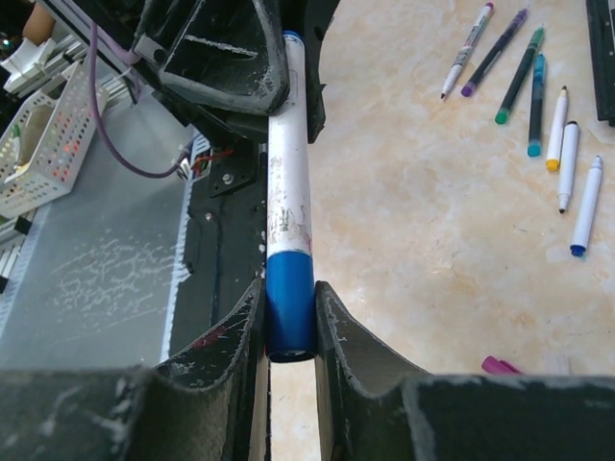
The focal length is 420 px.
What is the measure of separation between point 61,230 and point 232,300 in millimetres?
435

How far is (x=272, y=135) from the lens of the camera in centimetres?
15.4

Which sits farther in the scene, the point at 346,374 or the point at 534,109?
the point at 534,109

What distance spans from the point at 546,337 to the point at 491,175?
0.471 ft

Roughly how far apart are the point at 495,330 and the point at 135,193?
53.7cm

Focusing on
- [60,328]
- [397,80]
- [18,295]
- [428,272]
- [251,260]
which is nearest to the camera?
[428,272]

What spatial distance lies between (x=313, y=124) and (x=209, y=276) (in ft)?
1.061

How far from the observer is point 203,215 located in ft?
1.694

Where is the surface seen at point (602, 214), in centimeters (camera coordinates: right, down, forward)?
(21.1, -1.1, 29.6)

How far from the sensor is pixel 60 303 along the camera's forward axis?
579 millimetres

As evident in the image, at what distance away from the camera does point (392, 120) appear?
0.448 metres

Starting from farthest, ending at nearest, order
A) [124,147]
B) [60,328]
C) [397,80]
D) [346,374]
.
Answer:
[124,147] > [60,328] > [397,80] > [346,374]

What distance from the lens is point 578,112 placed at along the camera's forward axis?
34.4cm

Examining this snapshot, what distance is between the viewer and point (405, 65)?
0.482 metres

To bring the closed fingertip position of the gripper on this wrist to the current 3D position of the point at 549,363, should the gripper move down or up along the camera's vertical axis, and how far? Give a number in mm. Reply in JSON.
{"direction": "down", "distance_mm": 64}

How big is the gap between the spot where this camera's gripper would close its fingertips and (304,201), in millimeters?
33

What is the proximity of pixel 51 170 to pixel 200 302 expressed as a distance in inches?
18.78

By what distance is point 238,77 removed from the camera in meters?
0.175

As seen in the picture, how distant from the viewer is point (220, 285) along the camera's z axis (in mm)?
445

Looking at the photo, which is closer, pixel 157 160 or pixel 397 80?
pixel 397 80

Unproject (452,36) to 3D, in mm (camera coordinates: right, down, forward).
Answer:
(163, -218, 467)

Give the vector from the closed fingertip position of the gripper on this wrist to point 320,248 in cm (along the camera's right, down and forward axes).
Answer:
(1.7, -0.4, 25.9)

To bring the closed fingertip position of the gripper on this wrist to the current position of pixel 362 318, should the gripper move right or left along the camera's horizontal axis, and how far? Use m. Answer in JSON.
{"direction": "right", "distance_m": 0.051}

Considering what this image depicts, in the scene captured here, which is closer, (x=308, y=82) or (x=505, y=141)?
(x=308, y=82)

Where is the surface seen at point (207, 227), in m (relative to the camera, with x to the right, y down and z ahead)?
(-0.121, -0.004, 0.502)

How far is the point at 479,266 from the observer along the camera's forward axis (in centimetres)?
32.2

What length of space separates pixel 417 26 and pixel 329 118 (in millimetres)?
158
